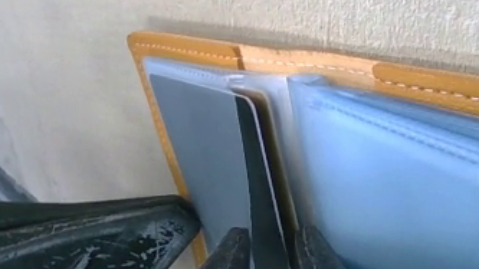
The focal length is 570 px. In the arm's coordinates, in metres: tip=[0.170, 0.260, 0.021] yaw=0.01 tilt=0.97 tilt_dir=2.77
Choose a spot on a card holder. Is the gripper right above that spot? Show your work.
Card holder: at (436, 215)
Going straight down, the gripper lands at: (288, 232)
Error right in the picture ≈ 0.042 m
Error up in the picture ≈ 0.030 m
Picture right, in the arm's axes = (cos(yaw), sin(yaw)) = (cos(0.01), sin(0.01)) = (1.000, 0.010)
Picture up, in the arm's axes = (-sin(yaw), cos(yaw)) = (-0.010, 1.000)
Move = error right × picture right + error up × picture up = 0.042 × (1.000, 0.010) + 0.030 × (-0.010, 1.000) = (0.042, 0.030) m
New position = tip + move = (0.170, 0.260) + (0.042, 0.030) = (0.212, 0.290) m
Length of the move = √(0.042² + 0.030²) = 0.052 m
Lined up (within 0.02 m)? 0.052 ≥ 0.02, so no
